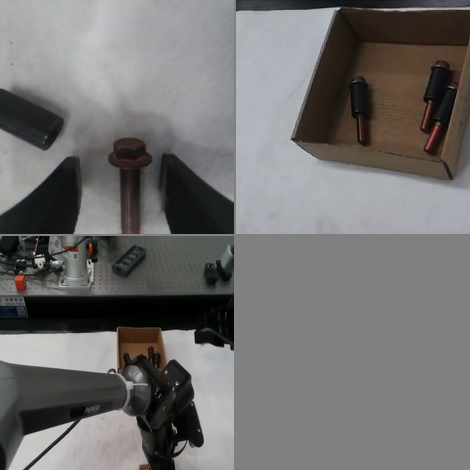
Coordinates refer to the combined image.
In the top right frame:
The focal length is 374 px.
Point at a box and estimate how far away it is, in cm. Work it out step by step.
Location: (393, 72)
Edge pixels: (374, 167), (400, 11)
Apparent size = sqrt((400 - 374)^2 + (167 - 11)^2) = 158 px
Actual size: about 15.8 cm
Depth = focal length * actual size / apparent size = 374 * 15.8 / 158 = 37.4 cm
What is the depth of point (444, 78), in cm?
37.6
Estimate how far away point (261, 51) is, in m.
0.464
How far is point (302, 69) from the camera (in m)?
0.439
